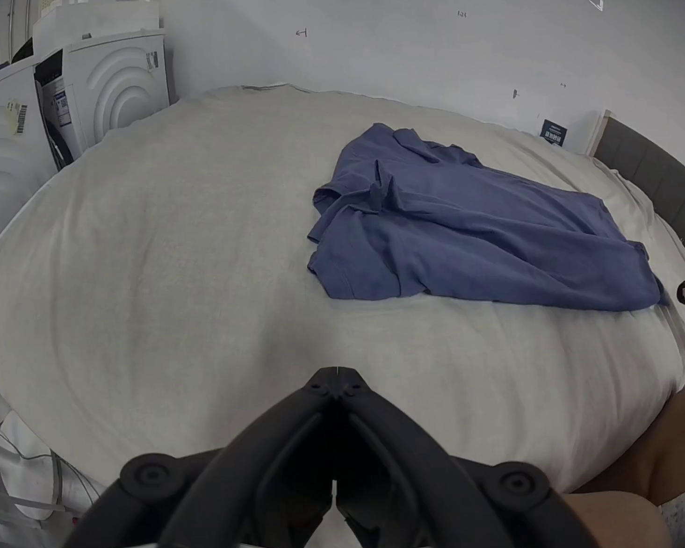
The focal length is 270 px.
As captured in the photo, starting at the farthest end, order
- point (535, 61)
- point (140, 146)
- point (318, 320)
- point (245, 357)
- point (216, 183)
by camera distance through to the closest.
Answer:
point (535, 61) → point (140, 146) → point (216, 183) → point (318, 320) → point (245, 357)

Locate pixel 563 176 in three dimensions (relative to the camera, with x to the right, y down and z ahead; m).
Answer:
(0.617, -0.261, 0.537)

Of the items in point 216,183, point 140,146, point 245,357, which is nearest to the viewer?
point 245,357

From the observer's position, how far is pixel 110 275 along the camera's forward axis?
0.666 ft

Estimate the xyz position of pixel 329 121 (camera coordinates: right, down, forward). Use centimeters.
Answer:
(-2.9, -34.5, 53.7)

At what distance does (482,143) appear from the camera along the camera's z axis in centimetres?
59.0

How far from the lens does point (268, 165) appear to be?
0.36 metres

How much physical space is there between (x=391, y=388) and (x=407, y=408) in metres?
0.02

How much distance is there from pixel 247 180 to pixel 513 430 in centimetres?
40.0

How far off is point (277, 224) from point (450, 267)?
0.18 m

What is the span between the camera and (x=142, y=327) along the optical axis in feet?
0.58

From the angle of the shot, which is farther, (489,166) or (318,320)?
(489,166)

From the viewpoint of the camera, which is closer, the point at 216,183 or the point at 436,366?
the point at 436,366

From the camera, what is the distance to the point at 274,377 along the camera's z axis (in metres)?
0.17

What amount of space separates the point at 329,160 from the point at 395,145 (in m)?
0.13

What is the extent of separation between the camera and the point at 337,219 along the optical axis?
265mm

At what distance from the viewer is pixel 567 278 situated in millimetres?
244

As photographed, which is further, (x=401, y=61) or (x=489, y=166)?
(x=401, y=61)

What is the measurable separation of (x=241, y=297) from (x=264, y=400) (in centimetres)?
8.8

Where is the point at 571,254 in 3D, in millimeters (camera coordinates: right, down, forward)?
(303, -21, 266)

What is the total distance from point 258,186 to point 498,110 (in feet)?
4.02

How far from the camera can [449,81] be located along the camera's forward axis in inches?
34.86

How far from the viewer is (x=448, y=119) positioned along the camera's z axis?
2.444 feet
